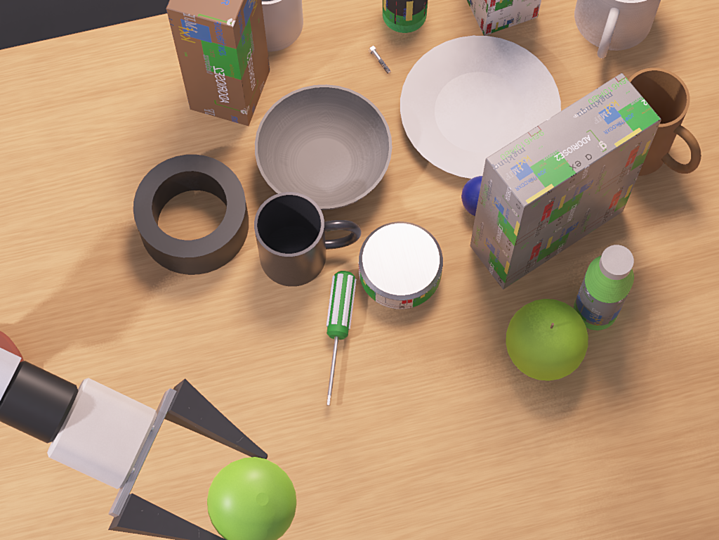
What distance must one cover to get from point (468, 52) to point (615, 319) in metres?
0.333

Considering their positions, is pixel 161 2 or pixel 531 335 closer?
pixel 531 335

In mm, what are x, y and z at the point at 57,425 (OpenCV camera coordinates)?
(-214, 110, 1037)

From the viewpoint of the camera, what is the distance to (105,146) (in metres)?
1.552

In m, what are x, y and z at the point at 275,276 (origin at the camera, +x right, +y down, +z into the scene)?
(-0.085, 0.007, 1.480)

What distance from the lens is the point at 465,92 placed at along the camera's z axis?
157.0cm

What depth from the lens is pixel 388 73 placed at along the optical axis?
1.579 m

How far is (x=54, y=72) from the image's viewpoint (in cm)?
158.5

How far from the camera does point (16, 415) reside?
103.3 cm

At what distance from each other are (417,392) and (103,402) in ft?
1.534

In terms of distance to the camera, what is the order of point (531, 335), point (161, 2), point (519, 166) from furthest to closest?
point (161, 2), point (531, 335), point (519, 166)

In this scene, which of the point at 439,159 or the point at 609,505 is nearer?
the point at 609,505

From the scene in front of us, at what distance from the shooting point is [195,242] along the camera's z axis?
1460 mm

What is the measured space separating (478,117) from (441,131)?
43mm

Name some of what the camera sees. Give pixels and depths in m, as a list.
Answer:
- bowl (324, 145): 1.548 m
- mug (615, 22): 1.510 m

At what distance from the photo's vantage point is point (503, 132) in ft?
5.094

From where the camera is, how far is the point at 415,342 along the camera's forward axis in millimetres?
1473

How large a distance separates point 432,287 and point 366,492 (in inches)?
8.37
